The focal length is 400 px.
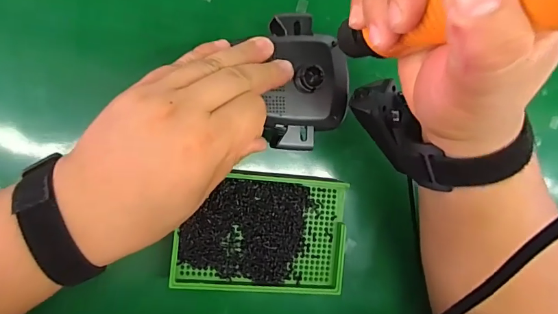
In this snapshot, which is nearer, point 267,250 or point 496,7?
point 496,7

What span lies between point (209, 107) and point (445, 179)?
0.16 metres

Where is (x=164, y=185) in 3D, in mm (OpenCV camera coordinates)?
(-60, 15, 205)

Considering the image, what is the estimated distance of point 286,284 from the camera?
334mm

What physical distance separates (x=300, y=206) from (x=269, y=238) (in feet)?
0.12

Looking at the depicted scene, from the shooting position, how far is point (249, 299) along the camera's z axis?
34.0 centimetres

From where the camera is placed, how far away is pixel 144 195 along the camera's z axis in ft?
0.67

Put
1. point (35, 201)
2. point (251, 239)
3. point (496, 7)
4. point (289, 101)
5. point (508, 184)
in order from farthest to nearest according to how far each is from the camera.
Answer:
point (251, 239), point (289, 101), point (508, 184), point (35, 201), point (496, 7)

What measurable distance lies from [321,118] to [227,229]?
0.12 m

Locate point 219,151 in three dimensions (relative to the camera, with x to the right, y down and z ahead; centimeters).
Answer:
(-3.2, -0.3, 21.3)

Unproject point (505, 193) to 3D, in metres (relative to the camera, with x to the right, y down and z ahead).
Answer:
(0.124, 0.020, 0.233)

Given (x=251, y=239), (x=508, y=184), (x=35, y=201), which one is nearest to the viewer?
(x=35, y=201)

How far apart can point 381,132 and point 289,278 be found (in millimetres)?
145

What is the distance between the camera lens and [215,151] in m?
0.21

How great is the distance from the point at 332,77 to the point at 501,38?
6.36 inches

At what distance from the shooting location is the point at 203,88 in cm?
21.9

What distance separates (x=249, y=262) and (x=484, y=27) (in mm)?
247

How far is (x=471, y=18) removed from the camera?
13.2 cm

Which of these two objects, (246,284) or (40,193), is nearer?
(40,193)

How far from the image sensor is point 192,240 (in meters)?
0.31

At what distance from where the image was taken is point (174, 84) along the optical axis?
0.719 feet

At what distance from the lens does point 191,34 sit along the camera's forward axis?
330 millimetres
